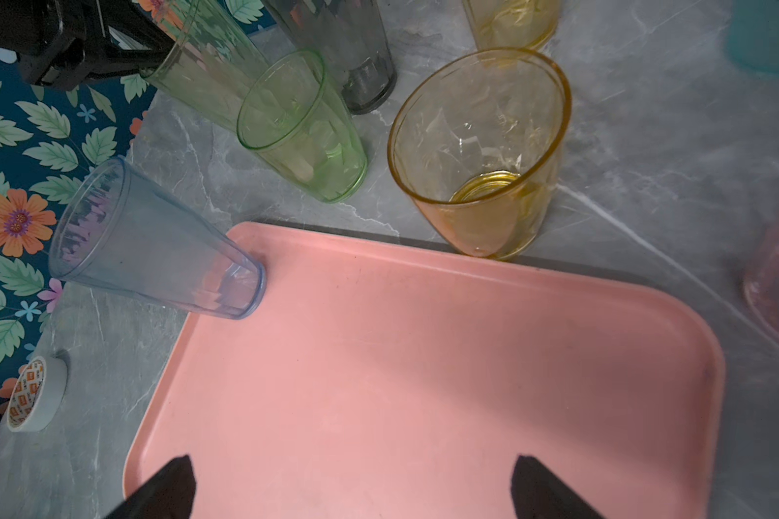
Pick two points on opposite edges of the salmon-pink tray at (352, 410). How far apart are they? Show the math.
Real span ≈ 40.0 cm
Edge pixels: (154, 396), (711, 473)
Apparent span = sqrt((711 - 154)^2 + (473 - 396)^2) = 562 px
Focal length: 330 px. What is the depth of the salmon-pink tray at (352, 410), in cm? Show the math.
Distance = focal length * real span / apparent span = 330 * 40.0 / 562 = 23.5 cm
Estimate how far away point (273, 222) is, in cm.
34.6
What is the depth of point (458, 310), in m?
0.221
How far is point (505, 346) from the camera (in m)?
0.201
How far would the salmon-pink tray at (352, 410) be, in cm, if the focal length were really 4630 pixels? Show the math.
Distance = focal length * real span / apparent span = 4630 * 40.0 / 562 = 329.5 cm
